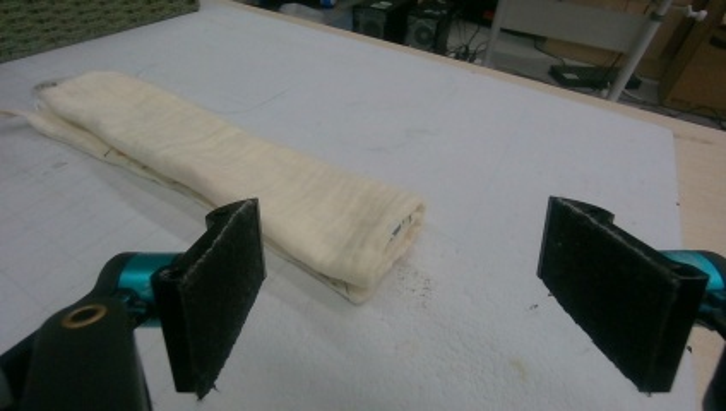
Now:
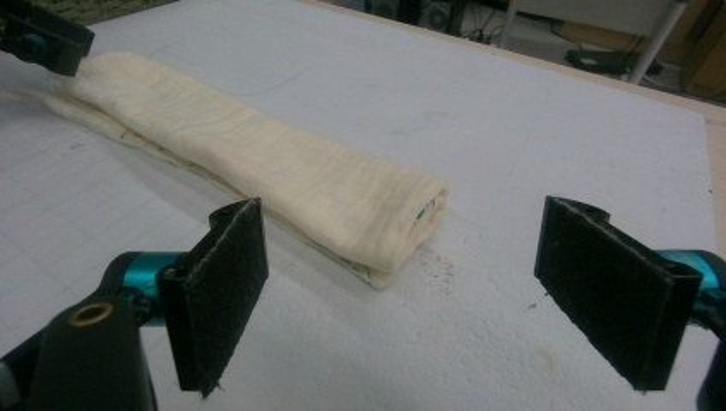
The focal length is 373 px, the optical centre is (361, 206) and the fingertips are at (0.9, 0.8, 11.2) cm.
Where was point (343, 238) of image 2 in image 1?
[321, 254]
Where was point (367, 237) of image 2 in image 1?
[345, 253]
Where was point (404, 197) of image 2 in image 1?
[382, 213]
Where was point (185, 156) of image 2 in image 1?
[168, 175]
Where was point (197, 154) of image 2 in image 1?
[180, 173]
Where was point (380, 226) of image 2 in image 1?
[358, 242]
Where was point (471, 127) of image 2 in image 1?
[450, 143]
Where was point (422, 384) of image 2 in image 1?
[398, 397]
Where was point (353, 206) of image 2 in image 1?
[332, 222]
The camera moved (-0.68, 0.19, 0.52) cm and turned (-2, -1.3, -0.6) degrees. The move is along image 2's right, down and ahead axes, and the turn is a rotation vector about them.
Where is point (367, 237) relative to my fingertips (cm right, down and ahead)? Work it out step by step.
Same point in image 1: (345, 253)
Lens distortion: small
With the camera's turn undone = (345, 253) rotated by (2, 1.3, 0.6) degrees = (353, 240)
Parallax in x = 353 − 367 = -14 px
Pixels from centre = 353 − 361 = -8 px
Depth = (focal length × move right − pixels from centre × move ahead) / parallax = (373 × (-0.68) − (-8) × 0.52) / (-14) = (-253.64 − (-4.16)) / (-14) = -249.48 / (-14) = 17.8 cm
Right of the camera = (x − centre x) × depth / focal length = (367 − 361) × 17.8 / 373 = 0.3 cm
Down from the camera = (y − centre y) × depth / focal length = (237 − 206) × 17.8 / 373 = 1.5 cm
Offset = (right, down, depth) − fingertips = (0.3, 1.5, 17.8) − (0.9, 0.8, 11.2) = (-0.6, 0.7, 6.6) cm
Between the fingers? no
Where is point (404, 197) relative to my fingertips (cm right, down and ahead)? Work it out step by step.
Same point in image 1: (382, 213)
Lens distortion: small
With the camera's turn undone = (382, 213) rotated by (2, 1.3, 0.6) degrees = (390, 200)
Parallax in x = 390 − 404 = -14 px
Pixels from centre = 390 − 361 = 29 px
Depth = (focal length × move right − pixels from centre × move ahead) / parallax = (373 × (-0.68) − 29 × 0.52) / (-14) = (-253.64 − 15.08) / (-14) = -268.72 / (-14) = 19.2 cm
Right of the camera = (x − centre x) × depth / focal length = (404 − 361) × 19.2 / 373 = 2.2 cm
Down from the camera = (y − centre y) × depth / focal length = (197 − 206) × 19.2 / 373 = -0.5 cm
Offset = (right, down, depth) − fingertips = (2.2, -0.5, 19.2) − (0.9, 0.8, 11.2) = (1.3, -1.3, 8.0) cm
Between the fingers? no
